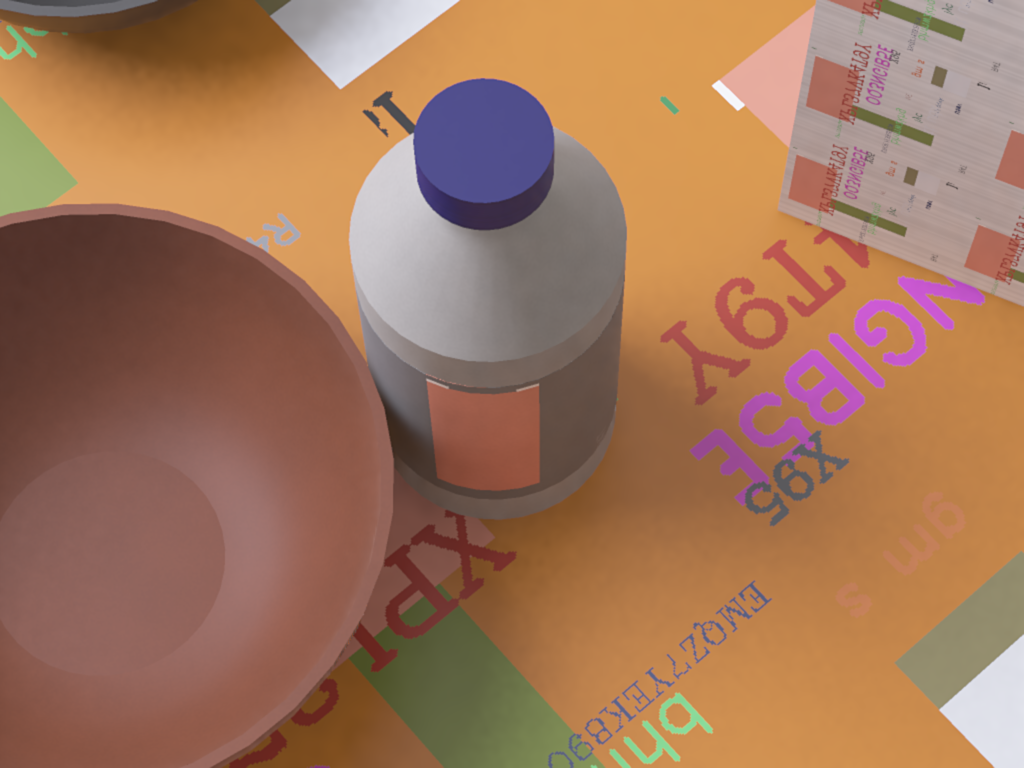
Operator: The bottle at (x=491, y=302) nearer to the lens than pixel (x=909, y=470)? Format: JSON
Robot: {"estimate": true}
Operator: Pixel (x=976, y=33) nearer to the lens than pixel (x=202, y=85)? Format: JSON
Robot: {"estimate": true}
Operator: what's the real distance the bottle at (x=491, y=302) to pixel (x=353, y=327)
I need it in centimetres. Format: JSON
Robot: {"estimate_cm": 13.1}
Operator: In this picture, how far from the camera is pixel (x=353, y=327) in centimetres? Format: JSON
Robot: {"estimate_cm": 68.2}
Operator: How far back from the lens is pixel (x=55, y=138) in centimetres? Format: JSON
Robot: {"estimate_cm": 70.6}
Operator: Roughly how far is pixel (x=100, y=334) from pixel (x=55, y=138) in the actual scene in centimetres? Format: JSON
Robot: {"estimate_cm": 7.4}
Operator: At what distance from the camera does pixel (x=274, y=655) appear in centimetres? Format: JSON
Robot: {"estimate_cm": 63.1}
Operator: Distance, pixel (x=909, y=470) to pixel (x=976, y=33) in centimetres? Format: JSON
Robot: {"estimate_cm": 13.4}
